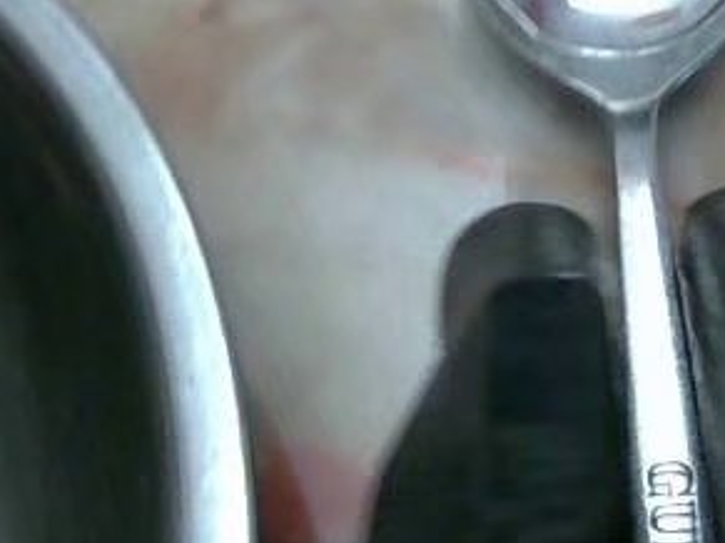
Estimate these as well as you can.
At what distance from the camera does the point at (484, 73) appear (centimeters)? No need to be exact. About 13 cm
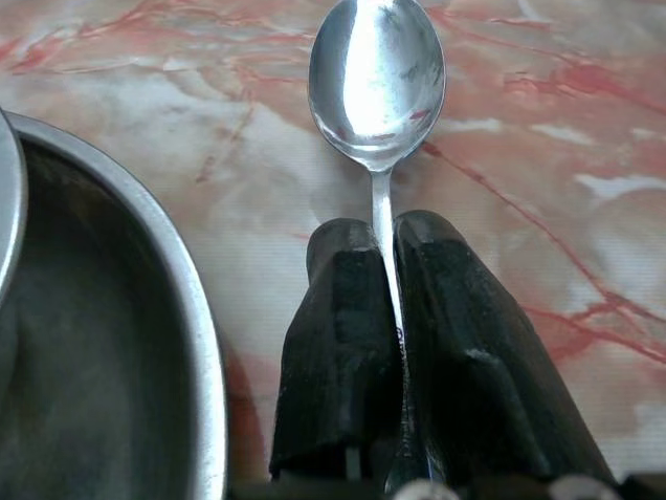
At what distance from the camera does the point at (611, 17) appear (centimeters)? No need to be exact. About 22 cm
